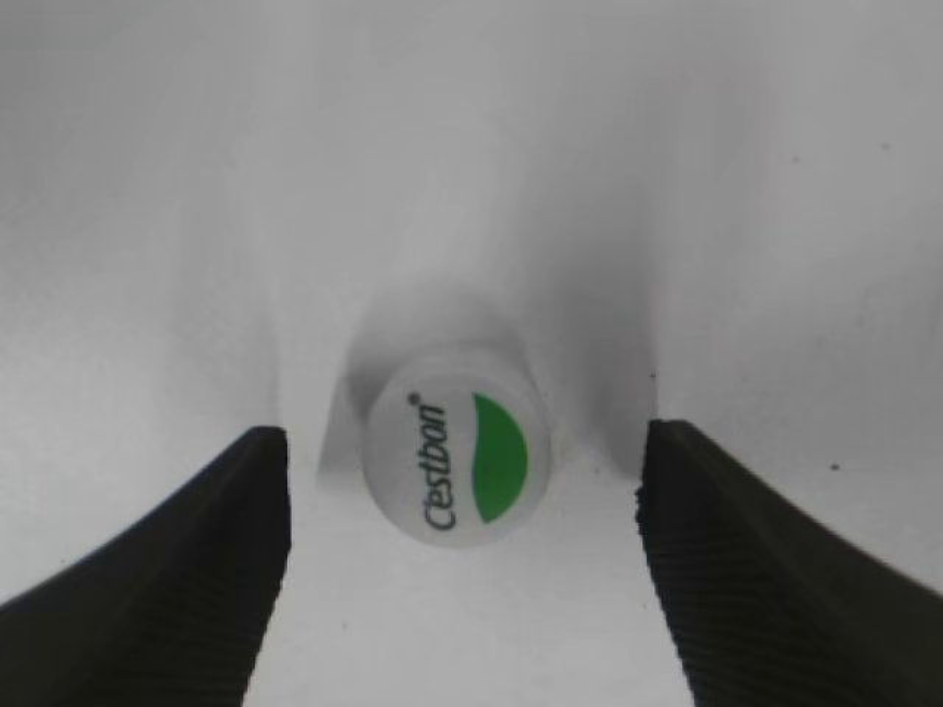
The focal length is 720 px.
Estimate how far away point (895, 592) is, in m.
0.072
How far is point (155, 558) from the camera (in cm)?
8.0
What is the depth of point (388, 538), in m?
0.127
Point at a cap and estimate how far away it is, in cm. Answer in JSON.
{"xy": [458, 461], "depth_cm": 10.9}
